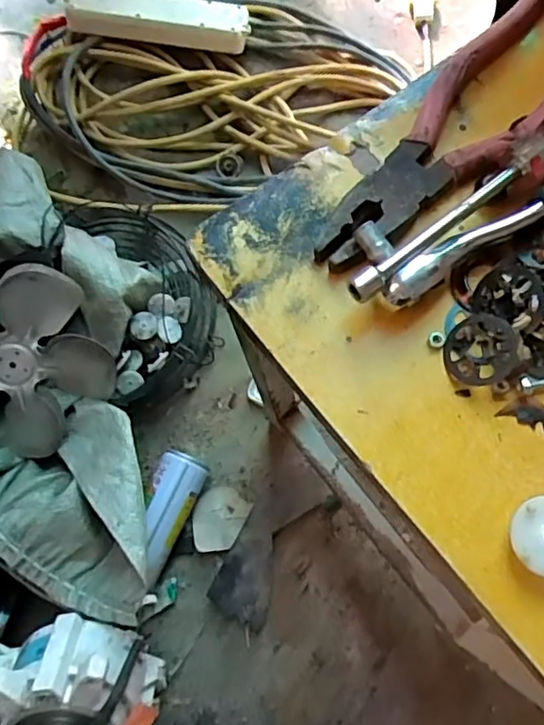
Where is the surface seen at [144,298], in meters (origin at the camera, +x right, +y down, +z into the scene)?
(-0.137, -0.070, 0.668)

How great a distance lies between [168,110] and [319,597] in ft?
2.032

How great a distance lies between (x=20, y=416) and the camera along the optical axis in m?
0.630

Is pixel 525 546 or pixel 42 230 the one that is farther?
pixel 42 230

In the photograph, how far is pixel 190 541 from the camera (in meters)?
0.668

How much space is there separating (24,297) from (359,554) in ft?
1.423

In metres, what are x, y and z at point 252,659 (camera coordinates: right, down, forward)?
(-0.018, 0.304, 0.638)

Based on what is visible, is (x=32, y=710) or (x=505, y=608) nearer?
(x=505, y=608)

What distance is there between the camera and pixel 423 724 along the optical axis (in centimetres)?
61.7

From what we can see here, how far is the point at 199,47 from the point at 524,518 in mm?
770

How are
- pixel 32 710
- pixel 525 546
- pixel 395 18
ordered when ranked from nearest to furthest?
pixel 525 546
pixel 32 710
pixel 395 18

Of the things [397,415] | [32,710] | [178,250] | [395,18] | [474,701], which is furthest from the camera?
[395,18]

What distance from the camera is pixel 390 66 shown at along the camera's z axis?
0.801m

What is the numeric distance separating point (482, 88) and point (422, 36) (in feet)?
2.085

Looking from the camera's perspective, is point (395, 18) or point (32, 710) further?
point (395, 18)

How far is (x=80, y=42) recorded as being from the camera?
78.9cm

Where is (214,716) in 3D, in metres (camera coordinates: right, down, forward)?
(-0.056, 0.354, 0.627)

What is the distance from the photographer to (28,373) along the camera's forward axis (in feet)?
2.028

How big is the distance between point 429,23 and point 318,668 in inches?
33.10

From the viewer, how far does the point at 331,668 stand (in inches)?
24.98

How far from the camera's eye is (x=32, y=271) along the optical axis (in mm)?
594

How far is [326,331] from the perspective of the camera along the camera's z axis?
0.270 metres

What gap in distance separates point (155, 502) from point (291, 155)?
1.482 feet
